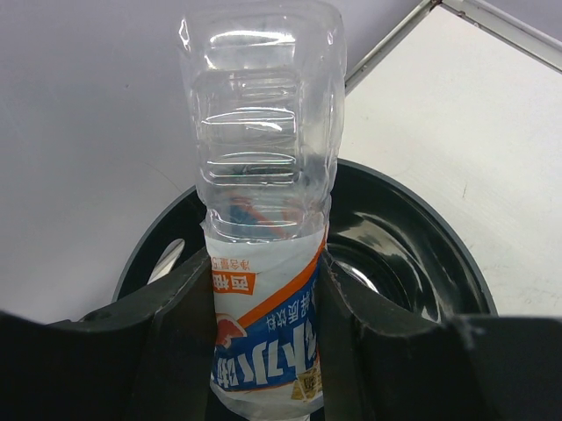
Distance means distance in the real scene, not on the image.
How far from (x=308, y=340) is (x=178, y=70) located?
0.251 metres

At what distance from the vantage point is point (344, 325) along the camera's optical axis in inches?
2.94

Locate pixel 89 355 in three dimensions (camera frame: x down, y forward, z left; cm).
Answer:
(2.0, 4.8, 2.7)

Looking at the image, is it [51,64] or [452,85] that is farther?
[452,85]

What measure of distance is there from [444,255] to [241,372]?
0.365 feet

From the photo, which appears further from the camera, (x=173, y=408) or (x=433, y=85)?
(x=433, y=85)

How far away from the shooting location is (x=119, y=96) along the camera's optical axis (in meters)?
0.268

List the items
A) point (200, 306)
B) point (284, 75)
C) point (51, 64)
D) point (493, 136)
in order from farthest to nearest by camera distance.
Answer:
point (493, 136) → point (51, 64) → point (284, 75) → point (200, 306)

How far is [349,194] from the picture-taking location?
0.666ft

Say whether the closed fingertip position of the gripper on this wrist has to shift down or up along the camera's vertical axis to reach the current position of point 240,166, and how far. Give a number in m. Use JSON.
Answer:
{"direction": "up", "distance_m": 0.036}

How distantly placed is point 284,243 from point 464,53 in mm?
459

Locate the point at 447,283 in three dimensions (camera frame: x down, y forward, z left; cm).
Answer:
(3.6, 18.0, -8.8)

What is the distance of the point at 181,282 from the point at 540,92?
494 millimetres

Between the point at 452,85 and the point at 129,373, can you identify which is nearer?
the point at 129,373

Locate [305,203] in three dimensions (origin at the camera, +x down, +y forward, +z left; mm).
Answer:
(-4, 132, -10)

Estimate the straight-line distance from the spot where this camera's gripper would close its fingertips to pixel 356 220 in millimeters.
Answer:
101

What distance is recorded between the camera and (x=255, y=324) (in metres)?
0.129

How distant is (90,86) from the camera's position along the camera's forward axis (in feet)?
0.808

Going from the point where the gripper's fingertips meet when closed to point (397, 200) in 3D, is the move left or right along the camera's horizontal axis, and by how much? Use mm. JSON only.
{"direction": "right", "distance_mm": 65}

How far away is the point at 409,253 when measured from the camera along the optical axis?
0.207 m

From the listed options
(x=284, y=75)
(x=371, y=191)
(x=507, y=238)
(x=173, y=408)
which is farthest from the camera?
(x=507, y=238)

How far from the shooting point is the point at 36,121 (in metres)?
0.237

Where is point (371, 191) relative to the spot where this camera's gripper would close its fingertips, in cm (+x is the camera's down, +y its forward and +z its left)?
(-2.9, 3.6, -5.5)

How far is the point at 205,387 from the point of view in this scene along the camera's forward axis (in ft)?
0.378

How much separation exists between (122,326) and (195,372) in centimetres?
4.8

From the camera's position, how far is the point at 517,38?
0.434m

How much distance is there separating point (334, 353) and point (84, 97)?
25.5 cm
